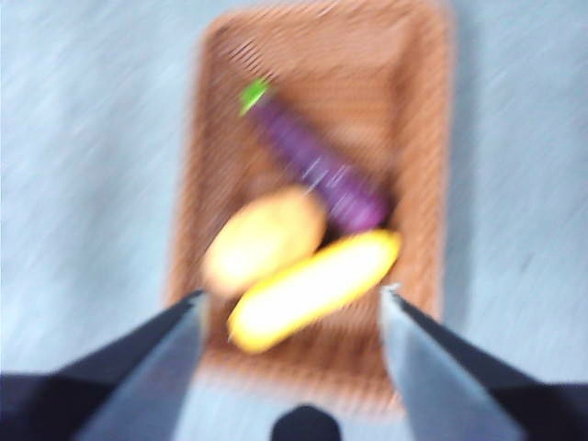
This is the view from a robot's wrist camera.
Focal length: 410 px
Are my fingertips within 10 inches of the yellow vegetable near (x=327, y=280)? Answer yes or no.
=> Yes
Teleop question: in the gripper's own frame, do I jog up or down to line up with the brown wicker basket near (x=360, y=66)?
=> In the end effector's frame, pointing straight at the brown wicker basket near (x=360, y=66) requires the gripper to move up.
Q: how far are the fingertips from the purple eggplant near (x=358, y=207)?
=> The fingertips are 6.5 inches from the purple eggplant near (x=358, y=207).
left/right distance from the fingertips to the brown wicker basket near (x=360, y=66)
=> Should be 2.0 inches right.
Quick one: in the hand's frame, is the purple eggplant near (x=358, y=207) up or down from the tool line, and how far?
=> The gripper's vertical error to the purple eggplant near (x=358, y=207), expressed in its own frame, is 1.0 inches down.
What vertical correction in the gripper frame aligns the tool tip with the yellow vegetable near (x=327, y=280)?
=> The TCP, moving up or down in gripper coordinates to center on the yellow vegetable near (x=327, y=280), needs to go 2.8 inches down.
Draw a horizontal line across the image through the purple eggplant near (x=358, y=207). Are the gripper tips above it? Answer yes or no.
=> No.
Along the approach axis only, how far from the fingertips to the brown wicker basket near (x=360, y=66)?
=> 10.1 inches from the fingertips.
